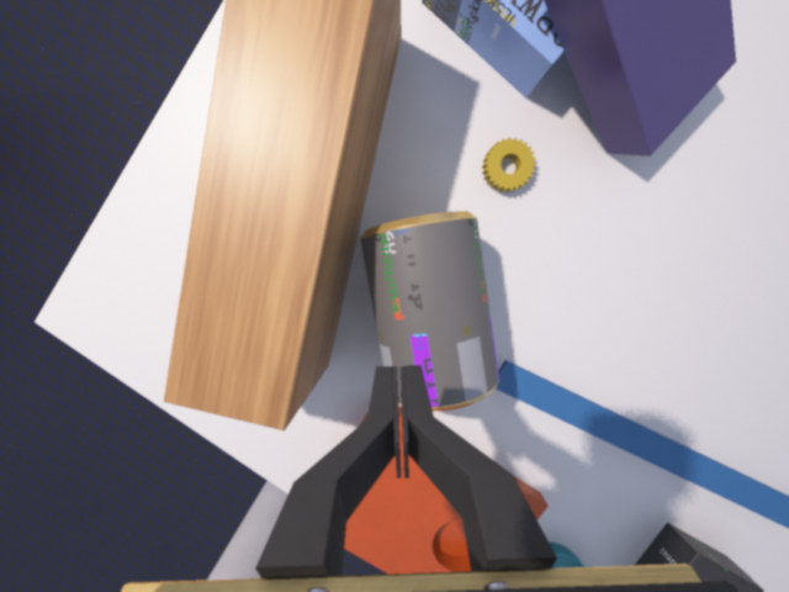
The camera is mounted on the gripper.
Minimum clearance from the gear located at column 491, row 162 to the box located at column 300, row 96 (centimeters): 7.7
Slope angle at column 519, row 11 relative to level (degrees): 0
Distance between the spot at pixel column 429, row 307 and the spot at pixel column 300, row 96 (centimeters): 11.5
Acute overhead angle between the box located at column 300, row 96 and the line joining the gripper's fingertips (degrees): 74
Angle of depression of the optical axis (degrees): 83
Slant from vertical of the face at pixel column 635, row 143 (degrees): 0
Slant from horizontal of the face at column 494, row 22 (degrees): 90
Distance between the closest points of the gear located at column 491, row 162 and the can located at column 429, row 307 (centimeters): 3.6
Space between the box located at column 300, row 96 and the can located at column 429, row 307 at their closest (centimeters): 0.8
